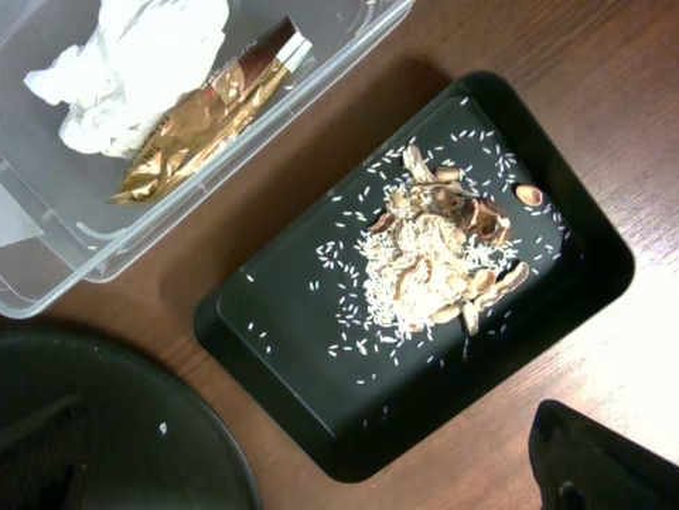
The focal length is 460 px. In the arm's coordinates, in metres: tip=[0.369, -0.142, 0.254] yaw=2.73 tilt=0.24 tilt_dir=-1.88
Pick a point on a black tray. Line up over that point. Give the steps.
Black tray: pixel (357, 404)
Spot straight below the gripper: (321, 236)
Error right in the picture ~ 0.032 m
Error up in the picture ~ -0.142 m
Picture right, in the arm's axes = (cos(yaw), sin(yaw)) = (cos(2.73), sin(2.73)) = (-0.916, 0.400)
Picture up, in the arm's axes = (-sin(yaw), cos(yaw)) = (-0.400, -0.916)
Move = error right * picture right + error up * picture up = 0.032 * (-0.916, 0.400) + (-0.142) * (-0.400, -0.916) = (0.027, 0.143) m
Goal = tip + move = (0.369, -0.142) + (0.027, 0.143) = (0.396, 0.001) m
Distance to move = sqrt(0.027**2 + 0.143**2) = 0.146 m
Lined up to begin with (within 0.02 m)? 0.146 >= 0.02, so no
